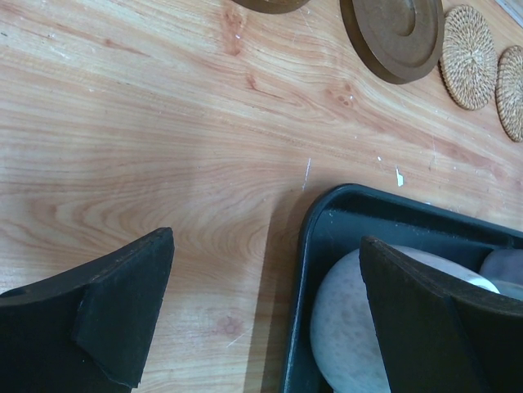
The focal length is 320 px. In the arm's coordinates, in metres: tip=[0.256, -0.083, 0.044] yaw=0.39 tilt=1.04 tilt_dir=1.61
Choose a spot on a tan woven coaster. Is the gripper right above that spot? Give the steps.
Tan woven coaster: pixel (509, 89)
Going straight down, the gripper lands at: (232, 235)
Offset right in the picture ~ 0.313 m
Offset up in the picture ~ 0.154 m
Picture right, in the arm's axes = (cos(yaw), sin(yaw)) = (cos(0.39), sin(0.39)) = (0.925, 0.380)
Picture up, in the arm's axes = (-sin(yaw), cos(yaw)) = (-0.380, 0.925)
Move = offset right * picture right + offset up * picture up = 0.313 * (0.925, 0.380) + 0.154 * (-0.380, 0.925) = (0.231, 0.261) m
Goal = tip + move = (0.256, -0.083) + (0.231, 0.261) = (0.487, 0.178) m
Length of the move = sqrt(0.231**2 + 0.261**2) = 0.349 m
Lined up (within 0.02 m)? 0.349 >= 0.02, so no
